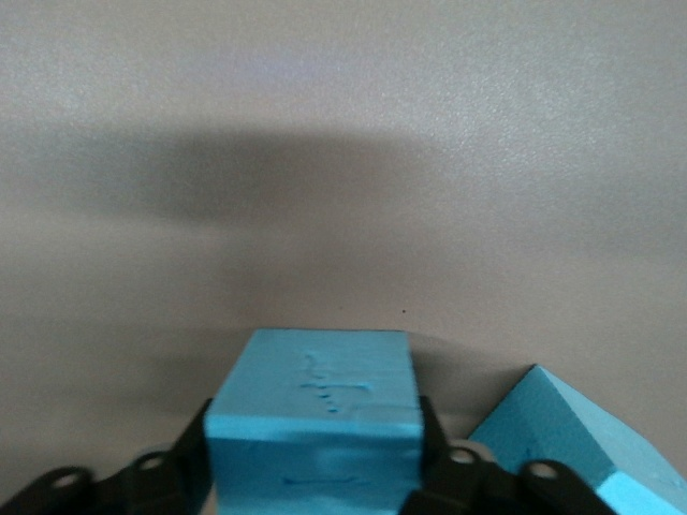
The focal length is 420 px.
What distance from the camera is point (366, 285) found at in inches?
6.34

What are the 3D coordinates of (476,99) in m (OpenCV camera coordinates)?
(0.044, -0.055, 0.141)

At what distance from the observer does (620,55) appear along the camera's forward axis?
0.14 meters

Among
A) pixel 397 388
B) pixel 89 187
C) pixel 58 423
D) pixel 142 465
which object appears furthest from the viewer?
pixel 58 423

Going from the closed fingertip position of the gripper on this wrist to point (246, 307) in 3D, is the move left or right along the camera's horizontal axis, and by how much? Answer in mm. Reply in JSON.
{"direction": "left", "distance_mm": 29}

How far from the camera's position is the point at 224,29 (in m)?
0.14

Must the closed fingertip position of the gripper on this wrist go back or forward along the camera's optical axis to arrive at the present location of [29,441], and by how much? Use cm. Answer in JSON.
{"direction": "forward", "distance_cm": 2.4}

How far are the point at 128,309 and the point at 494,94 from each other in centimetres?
16.1

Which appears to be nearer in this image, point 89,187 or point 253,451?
point 253,451

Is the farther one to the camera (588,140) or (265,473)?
(588,140)

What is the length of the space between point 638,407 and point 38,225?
0.827ft

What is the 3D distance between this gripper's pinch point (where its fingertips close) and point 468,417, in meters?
0.06

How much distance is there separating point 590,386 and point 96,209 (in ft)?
0.68

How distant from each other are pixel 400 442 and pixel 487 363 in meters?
0.07

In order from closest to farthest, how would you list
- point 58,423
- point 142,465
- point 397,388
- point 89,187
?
1. point 142,465
2. point 397,388
3. point 89,187
4. point 58,423

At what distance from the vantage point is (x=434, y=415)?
0.14 meters

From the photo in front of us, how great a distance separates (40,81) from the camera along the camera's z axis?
0.480ft

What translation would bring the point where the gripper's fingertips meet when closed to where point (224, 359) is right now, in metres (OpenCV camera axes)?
(-0.039, -0.018, 0.008)

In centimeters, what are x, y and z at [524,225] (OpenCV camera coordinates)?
(6.6, -1.2, 15.2)

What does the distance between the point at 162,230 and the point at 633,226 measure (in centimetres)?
17.6

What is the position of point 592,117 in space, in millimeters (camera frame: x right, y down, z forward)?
(84, -49, 141)

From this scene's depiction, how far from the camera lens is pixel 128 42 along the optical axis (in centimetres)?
14.2

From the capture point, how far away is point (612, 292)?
15.7 cm

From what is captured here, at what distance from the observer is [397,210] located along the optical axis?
153 mm

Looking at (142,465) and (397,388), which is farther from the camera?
(397,388)

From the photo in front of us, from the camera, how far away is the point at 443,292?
160 millimetres

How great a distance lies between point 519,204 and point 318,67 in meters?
0.09
